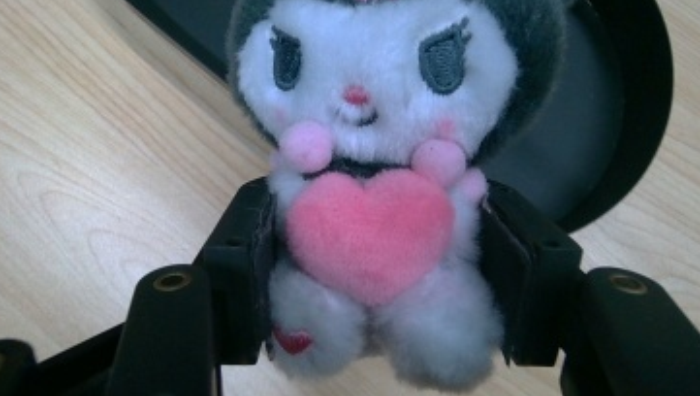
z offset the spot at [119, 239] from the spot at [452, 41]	5.1 in
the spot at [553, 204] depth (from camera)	8.0 in
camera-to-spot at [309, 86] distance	2.8 in
